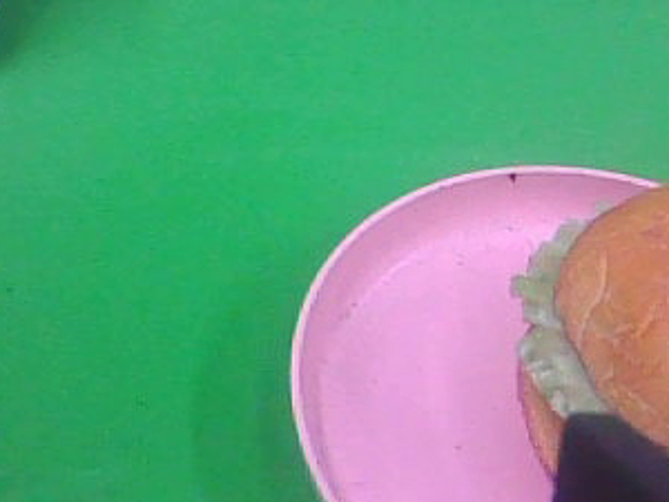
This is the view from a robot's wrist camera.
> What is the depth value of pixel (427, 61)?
545 millimeters
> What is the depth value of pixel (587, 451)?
116 millimeters
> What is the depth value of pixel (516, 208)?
464 millimeters
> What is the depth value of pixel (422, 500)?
390 millimeters
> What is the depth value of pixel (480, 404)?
417 millimeters
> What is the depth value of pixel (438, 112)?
522 millimeters
